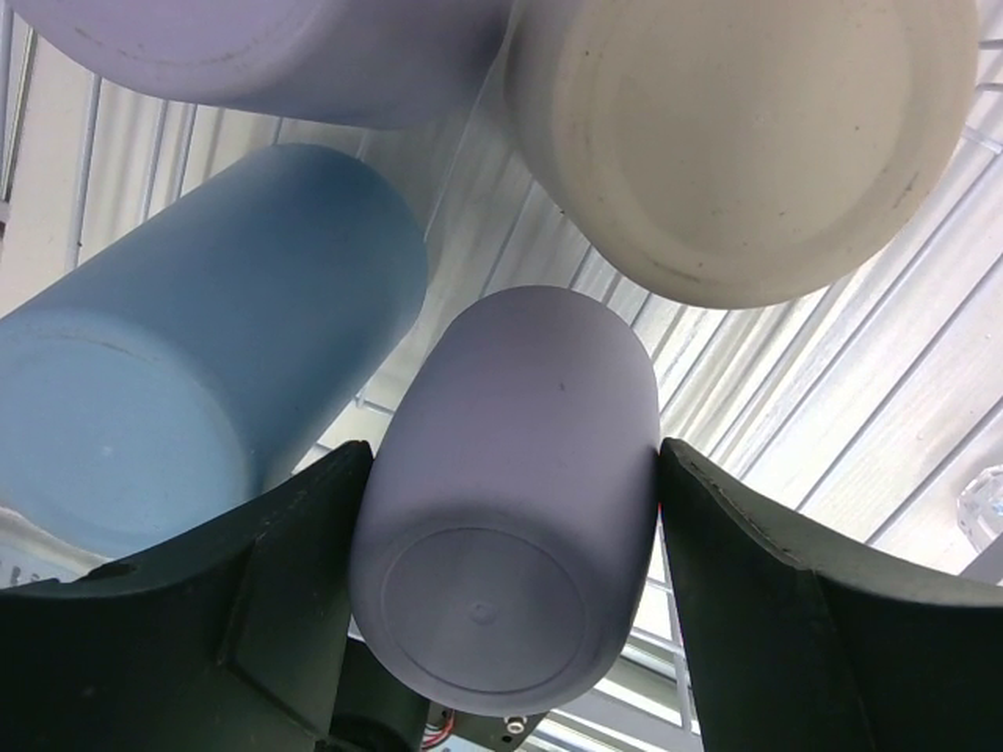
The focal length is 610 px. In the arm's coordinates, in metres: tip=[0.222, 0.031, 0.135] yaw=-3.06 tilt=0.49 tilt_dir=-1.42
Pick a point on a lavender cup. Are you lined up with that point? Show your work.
Lavender cup: pixel (510, 502)
Where the gripper would land: (513, 455)
Gap right in the image: about 0.001 m
Gap up in the image: about 0.017 m (as if seen from straight overhead; perspective puts the point's pixel below the landing spot)
Image right, in the arm's axes = (cos(yaw), sin(yaw)) = (cos(-3.06), sin(-3.06)) = (-0.997, -0.082)
Image up, in the arm's axes = (-sin(yaw), cos(yaw)) = (0.082, -0.997)
Move = gap right * image right + gap up * image up = 0.001 * (-0.997, -0.082) + 0.017 * (0.082, -0.997) = (0.000, -0.017) m
Goal = tip + move = (0.222, 0.031) + (0.000, -0.017) = (0.222, 0.014) m
Distance to move = sqrt(0.000^2 + (-0.017)^2) = 0.017 m
Lined up (within 0.02 m)? 0.017 < 0.02, so yes
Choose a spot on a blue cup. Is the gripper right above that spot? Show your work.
Blue cup: pixel (204, 392)
Where the gripper would land: (513, 455)
Gap right in the image: about -0.057 m
Gap up in the image: about 0.029 m
Image right, in the arm's axes = (cos(yaw), sin(yaw)) = (cos(-3.06), sin(-3.06)) = (-0.997, -0.082)
Image up, in the arm's axes = (-sin(yaw), cos(yaw)) = (0.082, -0.997)
Move = gap right * image right + gap up * image up = -0.057 * (-0.997, -0.082) + 0.029 * (0.082, -0.997) = (0.059, -0.024) m
Goal = tip + move = (0.222, 0.031) + (0.059, -0.024) = (0.281, 0.007) m
Distance to move = sqrt(0.059^2 + (-0.024)^2) = 0.064 m
Lined up (within 0.02 m)? 0.064 >= 0.02, so no
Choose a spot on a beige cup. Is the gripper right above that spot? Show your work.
Beige cup: pixel (737, 141)
Where the gripper would land: (513, 455)
Gap right in the image: about 0.035 m
Gap up in the image: about 0.072 m
Image right, in the arm's axes = (cos(yaw), sin(yaw)) = (cos(-3.06), sin(-3.06)) = (-0.997, -0.082)
Image up, in the arm's axes = (-sin(yaw), cos(yaw)) = (0.082, -0.997)
Move = gap right * image right + gap up * image up = 0.035 * (-0.997, -0.082) + 0.072 * (0.082, -0.997) = (-0.029, -0.075) m
Goal = tip + move = (0.222, 0.031) + (-0.029, -0.075) = (0.193, -0.044) m
Distance to move = sqrt((-0.029)^2 + (-0.075)^2) = 0.080 m
Lined up (within 0.02 m)? 0.080 >= 0.02, so no
